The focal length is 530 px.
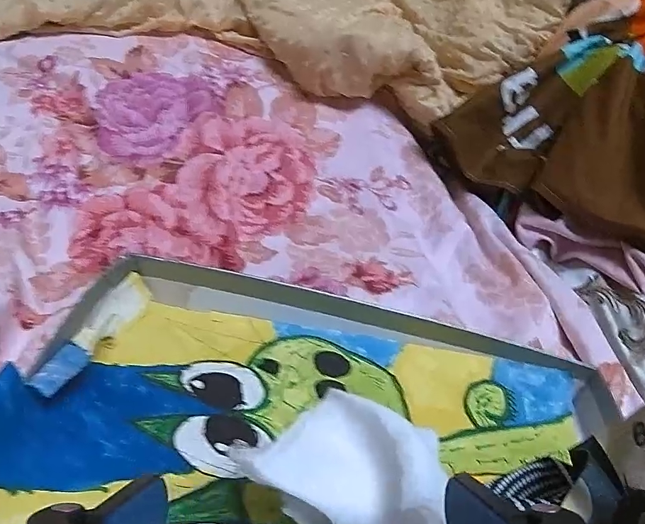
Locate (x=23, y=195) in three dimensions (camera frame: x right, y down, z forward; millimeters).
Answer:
(-246, -65, 391)

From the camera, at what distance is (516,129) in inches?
22.06

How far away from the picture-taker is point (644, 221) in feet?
1.398

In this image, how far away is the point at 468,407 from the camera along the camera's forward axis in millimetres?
327

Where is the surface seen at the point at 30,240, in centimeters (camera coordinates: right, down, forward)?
(-22.1, -2.4, 36.2)

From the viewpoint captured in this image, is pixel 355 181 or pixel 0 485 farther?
pixel 355 181

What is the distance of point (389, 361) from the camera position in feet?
1.129

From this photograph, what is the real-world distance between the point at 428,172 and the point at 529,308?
19.1 cm

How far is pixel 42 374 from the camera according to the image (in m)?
0.233

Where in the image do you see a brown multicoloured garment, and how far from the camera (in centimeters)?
(627, 115), 46.0 centimeters

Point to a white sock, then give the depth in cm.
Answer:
[358,483], 18.2 cm

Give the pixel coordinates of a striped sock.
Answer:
(531,476)

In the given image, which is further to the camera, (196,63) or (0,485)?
(196,63)

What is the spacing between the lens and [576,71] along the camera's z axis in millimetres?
543

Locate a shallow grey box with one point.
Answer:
(329,292)

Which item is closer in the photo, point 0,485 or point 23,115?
point 0,485

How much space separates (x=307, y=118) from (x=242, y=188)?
12.5 centimetres

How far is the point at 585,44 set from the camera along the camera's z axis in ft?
1.765

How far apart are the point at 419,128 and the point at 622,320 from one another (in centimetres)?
29.7

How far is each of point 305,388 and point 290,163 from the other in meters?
0.261

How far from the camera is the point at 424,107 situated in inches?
22.02
